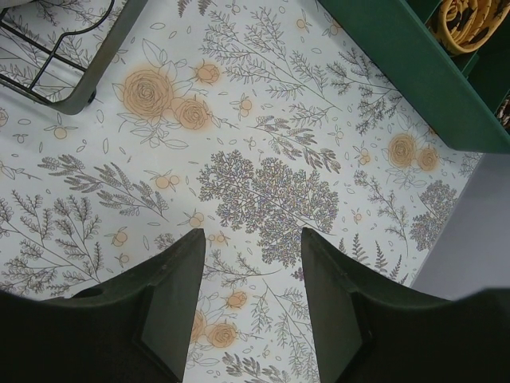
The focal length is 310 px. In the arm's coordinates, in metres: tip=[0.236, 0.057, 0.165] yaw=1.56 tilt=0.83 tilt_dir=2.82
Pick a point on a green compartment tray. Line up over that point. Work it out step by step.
Green compartment tray: pixel (457, 93)
Going straight down, the gripper lands at: (203, 200)
Error right in the image ≈ 0.223 m
Error up in the image ≈ 0.098 m
Image right, in the arm's axes = (cos(yaw), sin(yaw)) = (cos(1.56), sin(1.56)) = (0.011, 1.000)
Image up, in the arm's axes = (-sin(yaw), cos(yaw)) = (-1.000, 0.011)
Move = error right · image right + error up · image up = 0.223 · (0.011, 1.000) + 0.098 · (-1.000, 0.011) = (-0.096, 0.224) m
New position = tip + move = (0.236, 0.057) + (-0.096, 0.224) = (0.140, 0.281) m
Distance to move = √((-0.096)² + 0.224²) = 0.244 m
Lined up before moving (within 0.02 m)? 0.244 ≥ 0.02, so no
